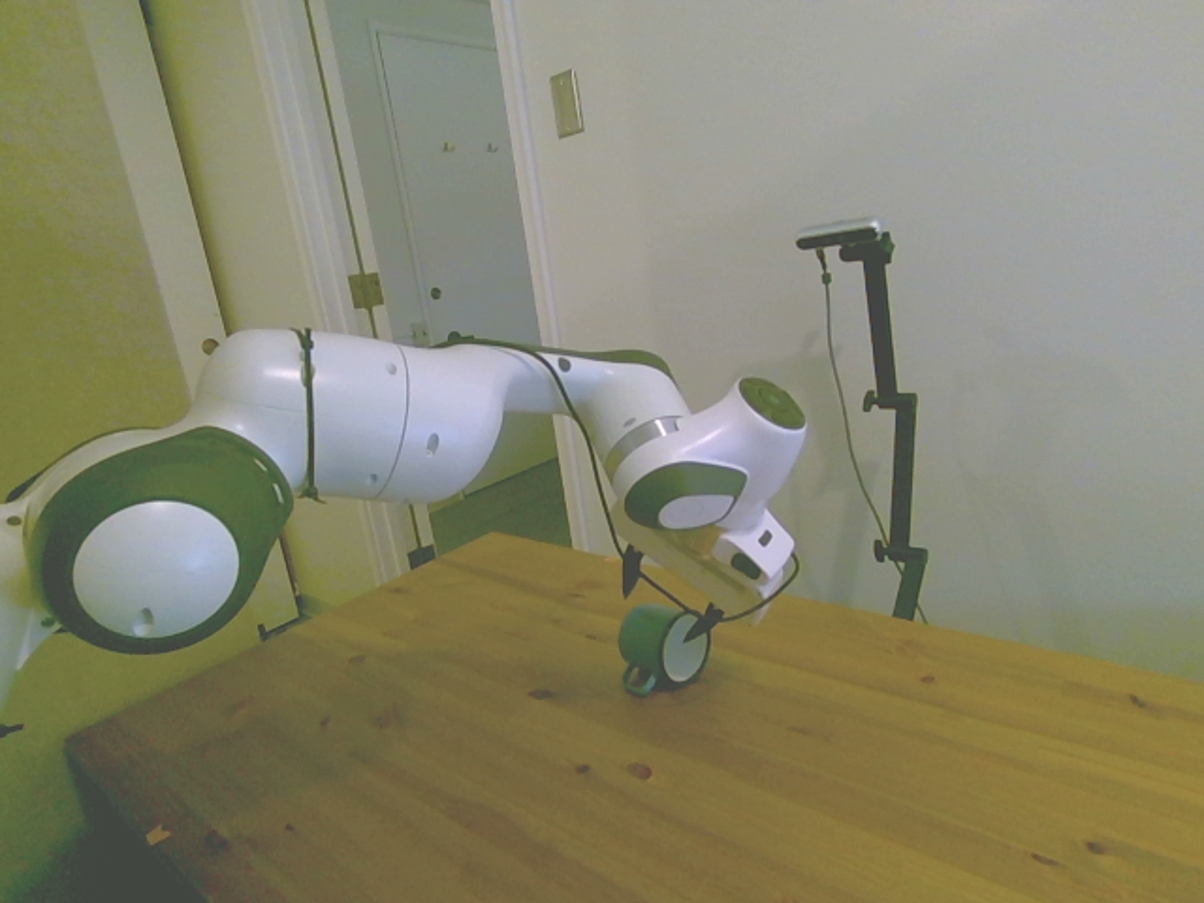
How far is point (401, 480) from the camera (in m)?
0.477
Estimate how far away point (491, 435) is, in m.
0.508
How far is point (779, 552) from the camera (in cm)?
73.3
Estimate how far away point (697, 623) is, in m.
0.835
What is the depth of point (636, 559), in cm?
84.3
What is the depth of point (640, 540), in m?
0.813
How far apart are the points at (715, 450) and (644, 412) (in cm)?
7.0
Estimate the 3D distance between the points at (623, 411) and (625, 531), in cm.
20.8
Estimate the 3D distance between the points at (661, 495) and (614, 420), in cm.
8.5
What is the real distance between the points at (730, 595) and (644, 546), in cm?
10.7
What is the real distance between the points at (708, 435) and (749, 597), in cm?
21.8
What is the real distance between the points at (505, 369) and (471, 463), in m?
0.096
